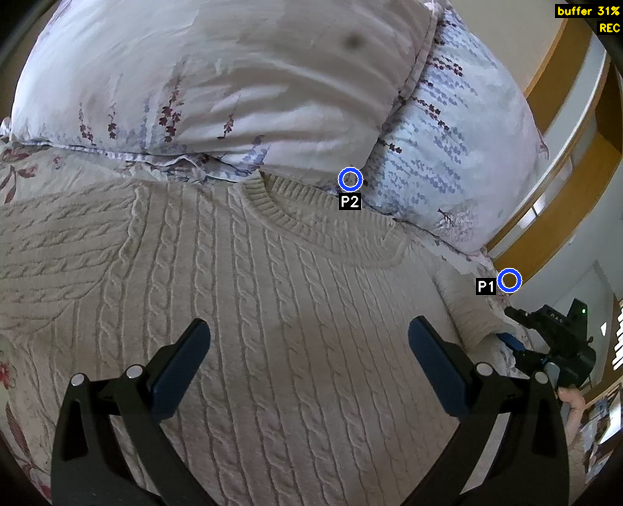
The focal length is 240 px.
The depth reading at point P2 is 11.2 inches.
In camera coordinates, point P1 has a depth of 50.4 inches.
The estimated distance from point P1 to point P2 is 68.2 inches.
